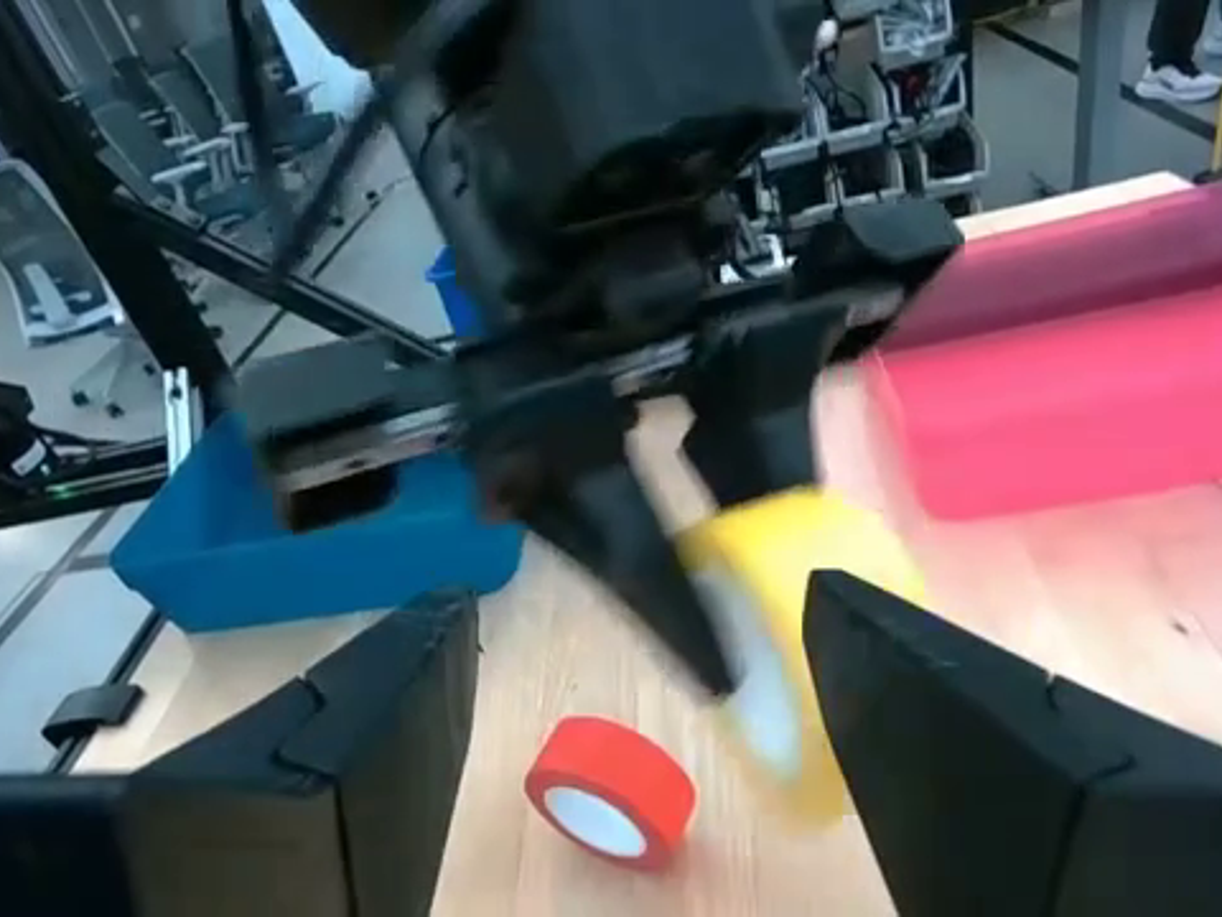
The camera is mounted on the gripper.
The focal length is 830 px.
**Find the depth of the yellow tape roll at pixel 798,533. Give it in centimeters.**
15.6

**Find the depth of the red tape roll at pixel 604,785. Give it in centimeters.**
28.9

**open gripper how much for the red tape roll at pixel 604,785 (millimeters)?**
60

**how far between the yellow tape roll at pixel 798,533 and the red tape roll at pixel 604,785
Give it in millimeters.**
168

